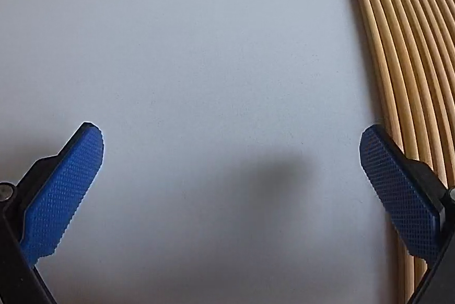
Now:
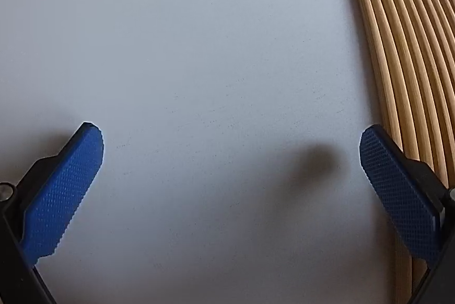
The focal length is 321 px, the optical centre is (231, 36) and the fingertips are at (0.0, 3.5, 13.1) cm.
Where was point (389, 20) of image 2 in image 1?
[386, 14]
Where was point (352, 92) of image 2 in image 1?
[352, 90]
